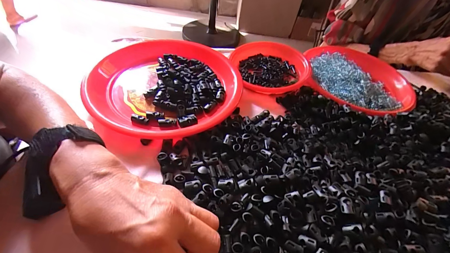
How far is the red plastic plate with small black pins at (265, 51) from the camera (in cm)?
45.8
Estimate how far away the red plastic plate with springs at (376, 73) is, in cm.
47.6
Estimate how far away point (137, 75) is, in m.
0.380
